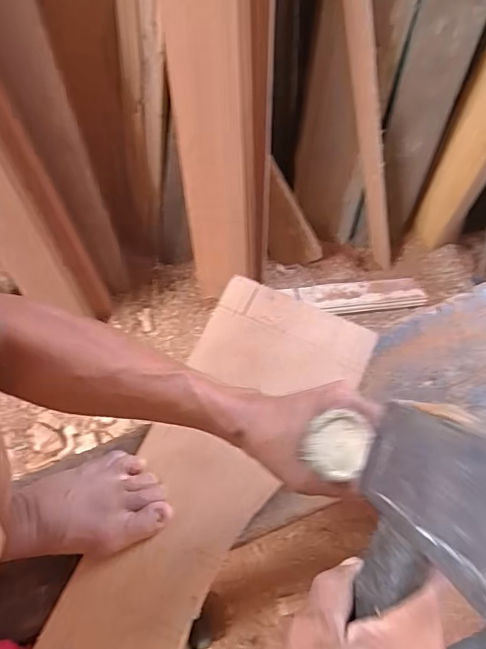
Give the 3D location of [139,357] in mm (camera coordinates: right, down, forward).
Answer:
(-79, 31, 396)

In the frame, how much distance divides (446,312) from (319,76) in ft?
1.632

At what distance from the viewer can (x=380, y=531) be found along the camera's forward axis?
25.2 centimetres

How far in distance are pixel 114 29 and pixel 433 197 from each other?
2.103 feet

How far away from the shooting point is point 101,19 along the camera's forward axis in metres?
0.766

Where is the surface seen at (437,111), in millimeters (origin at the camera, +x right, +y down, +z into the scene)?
(336, -350, 861)

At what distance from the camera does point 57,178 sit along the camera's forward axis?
814 millimetres

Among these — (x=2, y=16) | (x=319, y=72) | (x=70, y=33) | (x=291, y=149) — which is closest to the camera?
(x=2, y=16)

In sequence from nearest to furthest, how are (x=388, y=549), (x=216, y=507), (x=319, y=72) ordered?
(x=388, y=549)
(x=216, y=507)
(x=319, y=72)

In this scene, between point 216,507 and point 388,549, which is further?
point 216,507

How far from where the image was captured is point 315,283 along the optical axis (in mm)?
1035

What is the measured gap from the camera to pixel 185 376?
0.391 meters

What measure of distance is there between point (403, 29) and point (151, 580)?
81.6 centimetres

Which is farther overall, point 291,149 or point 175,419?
point 291,149

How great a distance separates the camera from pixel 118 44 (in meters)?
0.770

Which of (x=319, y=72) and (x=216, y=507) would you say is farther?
(x=319, y=72)

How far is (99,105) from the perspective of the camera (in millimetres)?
854

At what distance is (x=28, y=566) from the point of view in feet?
1.797

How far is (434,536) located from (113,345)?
276mm

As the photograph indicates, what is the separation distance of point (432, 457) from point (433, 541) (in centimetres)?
3.9

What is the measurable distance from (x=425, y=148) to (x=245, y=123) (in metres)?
0.340

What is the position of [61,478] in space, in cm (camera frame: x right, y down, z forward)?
(-20.0, 17.9, 55.1)

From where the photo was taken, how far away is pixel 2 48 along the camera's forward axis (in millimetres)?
672
